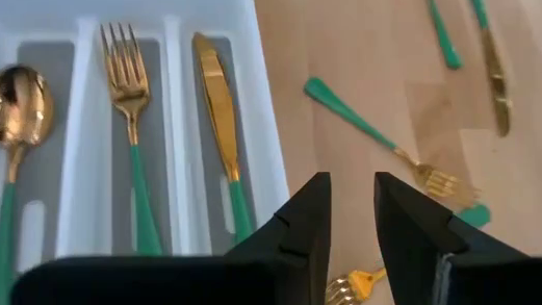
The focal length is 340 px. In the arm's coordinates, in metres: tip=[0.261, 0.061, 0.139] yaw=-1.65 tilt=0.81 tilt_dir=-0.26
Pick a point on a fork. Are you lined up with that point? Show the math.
Fork: at (122, 71)
Going straight down, the gripper lands at: (297, 246)
Offset right in the picture ≈ -0.141 m
Offset up in the picture ≈ 0.120 m
Picture right, in the arm's axes = (cos(yaw), sin(yaw)) = (cos(-1.65), sin(-1.65)) = (-0.079, -0.997)
Picture up, in the arm's axes = (-sin(yaw), cos(yaw)) = (0.997, -0.079)
Move = offset right × picture right + offset up × picture up = -0.141 × (-0.079, -0.997) + 0.120 × (0.997, -0.079) = (0.131, 0.131) m
New position = tip + move = (0.261, 0.061) + (0.131, 0.131) = (0.392, 0.192) m
Length of the move = √(0.131² + 0.131²) = 0.185 m
Lined up (within 0.02 m)? 0.185 ≥ 0.02, so no
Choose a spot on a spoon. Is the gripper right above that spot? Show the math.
Spoon: at (13, 103)
Going straight down, the gripper lands at: (297, 246)
Offset right in the picture ≈ -0.190 m
Offset up in the picture ≈ 0.076 m
Picture right, in the arm's axes = (cos(yaw), sin(yaw)) = (cos(-1.65), sin(-1.65)) = (-0.079, -0.997)
Picture up, in the arm's axes = (-sin(yaw), cos(yaw)) = (0.997, -0.079)
Move = offset right × picture right + offset up × picture up = -0.190 × (-0.079, -0.997) + 0.076 × (0.997, -0.079) = (0.091, 0.183) m
New position = tip + move = (0.261, 0.061) + (0.091, 0.183) = (0.352, 0.244) m
Length of the move = √(0.091² + 0.183²) = 0.204 m
Lined up (within 0.02 m)? 0.204 ≥ 0.02, so no
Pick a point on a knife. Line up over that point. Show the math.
Knife: at (216, 103)
Going straight down, the gripper lands at: (297, 246)
Offset right in the picture ≈ -0.069 m
Offset up in the picture ≈ 0.104 m
Picture right, in the arm's axes = (cos(yaw), sin(yaw)) = (cos(-1.65), sin(-1.65)) = (-0.079, -0.997)
Picture up, in the arm's axes = (-sin(yaw), cos(yaw)) = (0.997, -0.079)
Move = offset right × picture right + offset up × picture up = -0.069 × (-0.079, -0.997) + 0.104 × (0.997, -0.079) = (0.109, 0.061) m
New position = tip + move = (0.261, 0.061) + (0.109, 0.061) = (0.370, 0.122) m
Length of the move = √(0.109² + 0.061²) = 0.125 m
Lined up already (within 0.02 m)? 0.125 ≥ 0.02, so no
